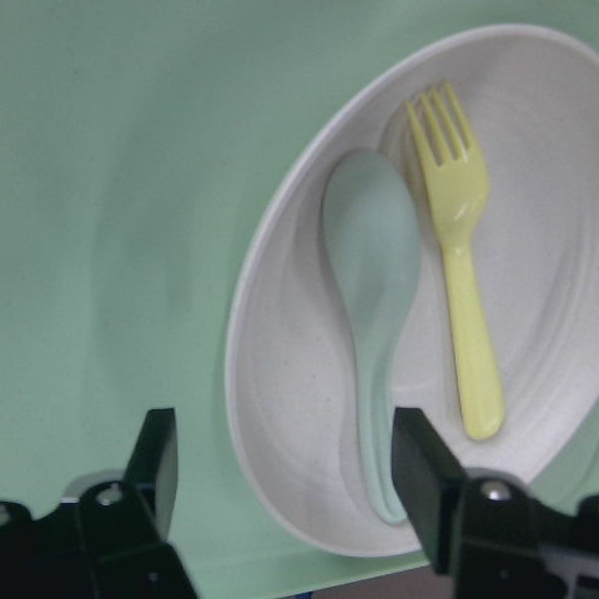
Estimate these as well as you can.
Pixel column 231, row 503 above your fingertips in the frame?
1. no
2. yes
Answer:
1.
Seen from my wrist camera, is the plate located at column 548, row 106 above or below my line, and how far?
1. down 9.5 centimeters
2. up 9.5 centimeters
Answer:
2.
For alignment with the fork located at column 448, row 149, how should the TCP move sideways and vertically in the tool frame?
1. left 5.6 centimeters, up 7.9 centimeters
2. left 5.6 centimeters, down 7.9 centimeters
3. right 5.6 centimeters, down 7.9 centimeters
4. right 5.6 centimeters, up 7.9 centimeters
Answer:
4.
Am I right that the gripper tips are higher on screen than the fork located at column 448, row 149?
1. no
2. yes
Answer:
1.
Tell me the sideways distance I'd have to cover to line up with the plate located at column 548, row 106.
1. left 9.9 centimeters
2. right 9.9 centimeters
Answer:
2.
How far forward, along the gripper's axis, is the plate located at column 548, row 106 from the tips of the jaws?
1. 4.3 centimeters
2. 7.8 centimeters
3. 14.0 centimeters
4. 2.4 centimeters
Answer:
2.
